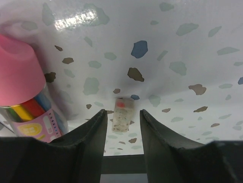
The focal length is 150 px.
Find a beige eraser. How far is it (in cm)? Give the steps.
Pixel: (122, 115)
Edges: (113, 113), (133, 116)
Size in pixels = sqrt((133 - 113)^2 + (116 - 113)^2) = 20 px
Real size ≈ 2.2 cm
Distance from the camera = focal length * real size / size in pixels = 150 * 2.2 / 20 = 16.5 cm
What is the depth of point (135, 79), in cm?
13.8
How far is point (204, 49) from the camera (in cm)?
11.1
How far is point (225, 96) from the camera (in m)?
0.149
